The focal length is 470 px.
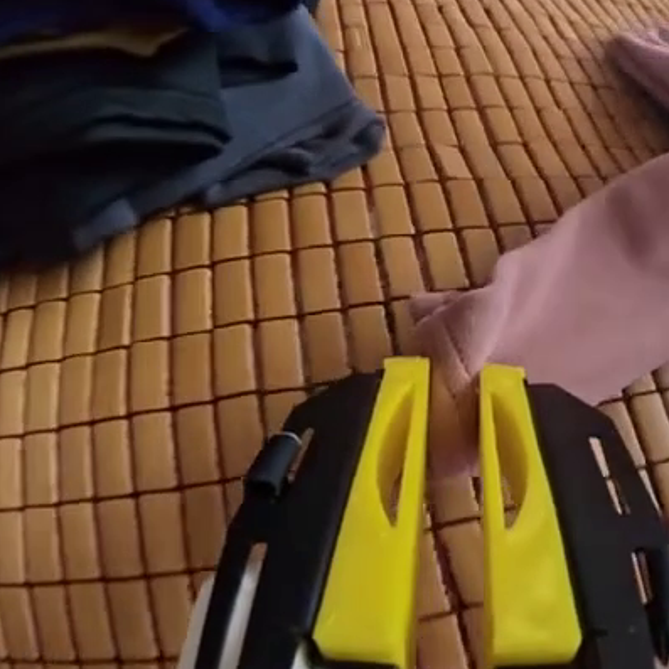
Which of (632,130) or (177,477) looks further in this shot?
(632,130)

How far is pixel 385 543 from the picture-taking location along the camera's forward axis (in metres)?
0.074

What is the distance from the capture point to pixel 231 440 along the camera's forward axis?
0.803 ft

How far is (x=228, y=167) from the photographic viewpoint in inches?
11.43

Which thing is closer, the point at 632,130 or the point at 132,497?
the point at 132,497

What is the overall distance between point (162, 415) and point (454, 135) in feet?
0.902

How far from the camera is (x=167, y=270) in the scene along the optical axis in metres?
0.291

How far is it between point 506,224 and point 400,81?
0.169 m

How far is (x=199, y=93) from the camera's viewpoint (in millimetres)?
248

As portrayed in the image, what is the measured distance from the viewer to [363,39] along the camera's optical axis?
15.75 inches

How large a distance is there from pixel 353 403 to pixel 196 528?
6.54 inches

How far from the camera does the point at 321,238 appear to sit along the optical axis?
0.961 feet

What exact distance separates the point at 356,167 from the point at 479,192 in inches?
3.41

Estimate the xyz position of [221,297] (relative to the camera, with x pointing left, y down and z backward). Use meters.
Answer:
(0.067, -0.021, -0.280)

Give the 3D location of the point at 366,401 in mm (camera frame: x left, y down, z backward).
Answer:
(-7, 15, -105)

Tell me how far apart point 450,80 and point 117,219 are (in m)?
0.287

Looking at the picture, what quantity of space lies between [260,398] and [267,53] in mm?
213

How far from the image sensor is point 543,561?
0.213 feet

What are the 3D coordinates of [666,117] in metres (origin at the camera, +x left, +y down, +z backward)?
(-0.310, -0.223, -0.359)

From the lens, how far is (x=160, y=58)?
8.93 inches
